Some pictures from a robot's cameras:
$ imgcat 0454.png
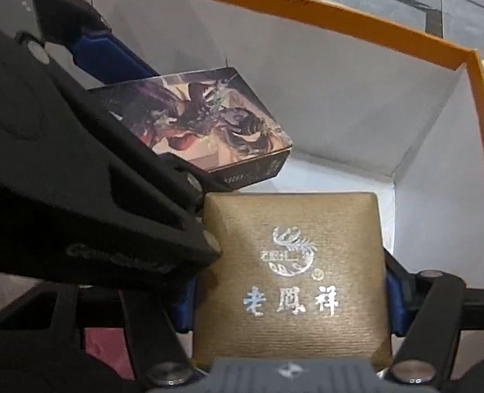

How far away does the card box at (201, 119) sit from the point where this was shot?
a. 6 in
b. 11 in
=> a.
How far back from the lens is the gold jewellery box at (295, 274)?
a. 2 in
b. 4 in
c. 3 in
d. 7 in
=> b.
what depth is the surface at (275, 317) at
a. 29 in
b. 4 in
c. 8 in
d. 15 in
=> b.
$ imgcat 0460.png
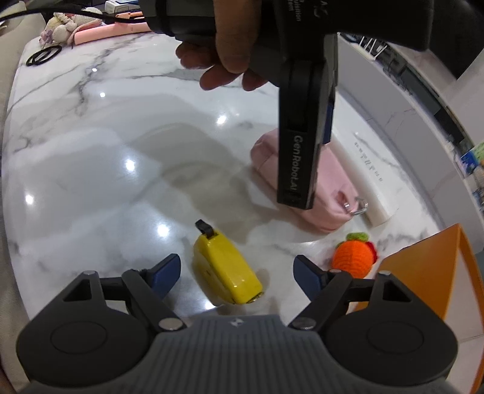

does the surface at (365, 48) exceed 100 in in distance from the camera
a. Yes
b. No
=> b.
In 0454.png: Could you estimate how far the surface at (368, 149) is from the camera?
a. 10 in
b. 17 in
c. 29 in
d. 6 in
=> a.
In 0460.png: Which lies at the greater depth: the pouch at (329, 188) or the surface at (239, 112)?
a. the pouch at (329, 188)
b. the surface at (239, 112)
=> b.
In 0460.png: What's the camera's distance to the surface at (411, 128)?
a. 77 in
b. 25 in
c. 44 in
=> c.
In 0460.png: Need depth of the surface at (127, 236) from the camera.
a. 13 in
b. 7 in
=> b.
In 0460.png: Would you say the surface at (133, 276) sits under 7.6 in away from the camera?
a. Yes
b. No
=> a.
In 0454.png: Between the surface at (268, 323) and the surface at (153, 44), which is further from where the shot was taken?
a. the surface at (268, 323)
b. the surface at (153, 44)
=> b.
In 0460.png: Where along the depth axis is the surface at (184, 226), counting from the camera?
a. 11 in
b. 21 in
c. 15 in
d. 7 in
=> d.
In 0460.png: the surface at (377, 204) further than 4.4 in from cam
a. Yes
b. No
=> a.
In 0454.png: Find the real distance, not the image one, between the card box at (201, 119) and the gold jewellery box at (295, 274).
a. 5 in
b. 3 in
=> b.
